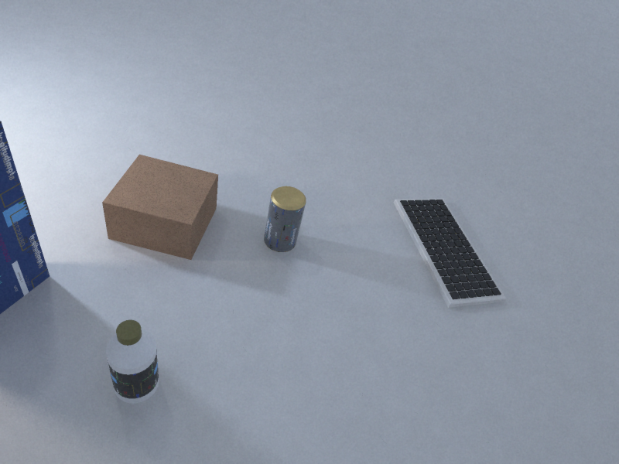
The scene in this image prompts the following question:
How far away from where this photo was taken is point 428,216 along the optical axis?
1.08 meters

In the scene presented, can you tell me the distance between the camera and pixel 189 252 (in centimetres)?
86.7

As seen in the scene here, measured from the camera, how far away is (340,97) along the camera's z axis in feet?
4.68

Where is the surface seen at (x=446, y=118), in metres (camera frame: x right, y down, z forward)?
(0.420, -0.348, 1.453)

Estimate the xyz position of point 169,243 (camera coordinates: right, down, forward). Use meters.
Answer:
(-0.255, 0.020, 0.859)

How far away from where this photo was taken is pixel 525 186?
1266 mm

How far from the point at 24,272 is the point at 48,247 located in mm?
107

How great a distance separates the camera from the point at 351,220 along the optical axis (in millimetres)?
1042

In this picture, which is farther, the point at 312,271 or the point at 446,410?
the point at 312,271

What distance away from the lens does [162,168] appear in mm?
907

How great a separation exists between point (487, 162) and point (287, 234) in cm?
70.8

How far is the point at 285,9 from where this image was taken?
1839 mm

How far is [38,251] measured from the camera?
0.75 meters

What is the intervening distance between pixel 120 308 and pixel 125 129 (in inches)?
20.36

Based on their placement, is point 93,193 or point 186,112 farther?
point 186,112

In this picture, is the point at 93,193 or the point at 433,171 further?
the point at 433,171

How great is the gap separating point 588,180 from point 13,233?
1.40m
